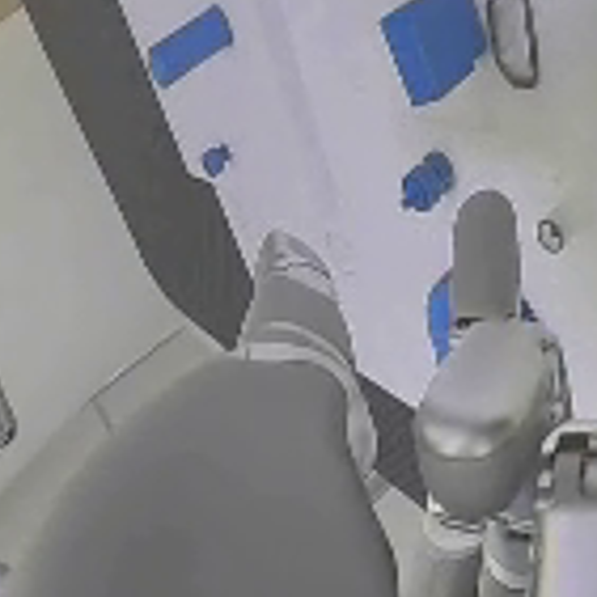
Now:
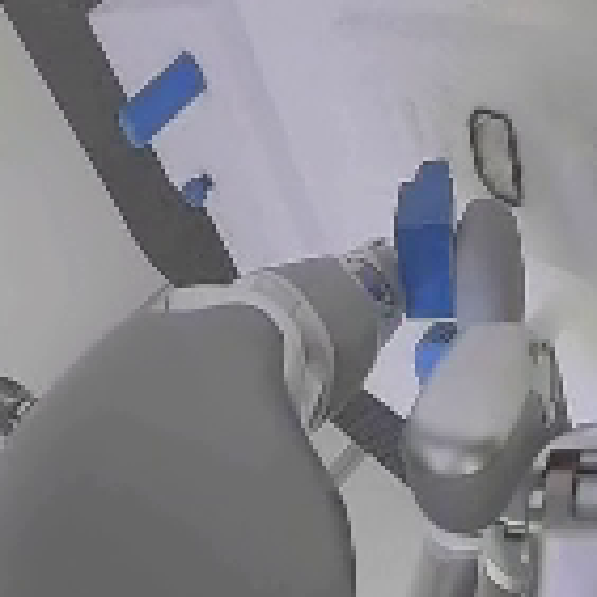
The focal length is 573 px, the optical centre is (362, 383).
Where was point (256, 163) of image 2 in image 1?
[276, 121]
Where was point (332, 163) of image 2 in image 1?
[351, 100]
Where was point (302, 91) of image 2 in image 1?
[325, 25]
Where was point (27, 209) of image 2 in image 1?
[36, 245]
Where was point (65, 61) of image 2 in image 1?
[87, 64]
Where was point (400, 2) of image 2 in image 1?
out of view
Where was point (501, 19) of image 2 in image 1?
out of view
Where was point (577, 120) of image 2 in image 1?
out of view
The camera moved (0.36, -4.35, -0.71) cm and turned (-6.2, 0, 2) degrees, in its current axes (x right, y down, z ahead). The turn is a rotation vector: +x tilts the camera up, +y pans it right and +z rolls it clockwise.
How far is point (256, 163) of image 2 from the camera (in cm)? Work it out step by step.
Same point in image 1: (276, 121)
Lens distortion: too large to triangulate
Estimated depth: about 24.0 cm
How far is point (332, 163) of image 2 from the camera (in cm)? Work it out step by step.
Same point in image 1: (351, 100)
Lens distortion: too large to triangulate
Estimated depth: about 20.7 cm
